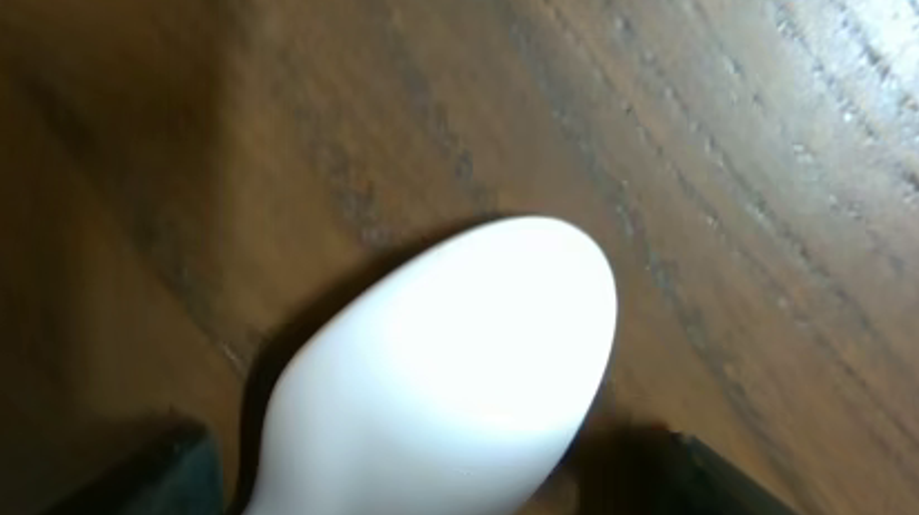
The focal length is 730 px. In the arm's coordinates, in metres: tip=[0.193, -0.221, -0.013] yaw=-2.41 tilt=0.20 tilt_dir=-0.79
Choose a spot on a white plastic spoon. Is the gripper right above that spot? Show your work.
White plastic spoon: pixel (433, 393)
Going straight down, the gripper lands at: (429, 487)
Gap right in the picture: about 0.001 m
Gap up in the picture: about 0.015 m
Picture right, in the arm's axes = (cos(yaw), sin(yaw)) = (cos(-2.41), sin(-2.41)) = (-0.744, -0.668)
Picture up, in the arm's axes = (-sin(yaw), cos(yaw)) = (0.668, -0.744)
Move = gap right * picture right + gap up * picture up = 0.001 * (-0.744, -0.668) + 0.015 * (0.668, -0.744) = (0.009, -0.012) m
Target = tip + move = (0.193, -0.221) + (0.009, -0.012) = (0.202, -0.233) m
Length of the move = sqrt(0.009^2 + (-0.012)^2) = 0.015 m
Lined up (within 0.02 m)? 0.015 < 0.02, so yes
